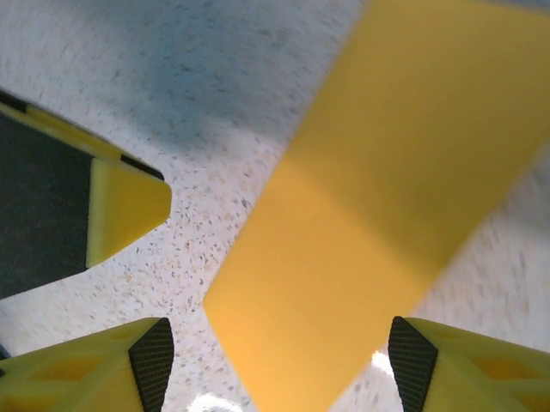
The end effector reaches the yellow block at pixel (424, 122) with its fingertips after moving 64 millimetres to the right, 41 millimetres up and 81 millimetres forward.
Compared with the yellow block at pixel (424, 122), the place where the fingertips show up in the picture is lower.
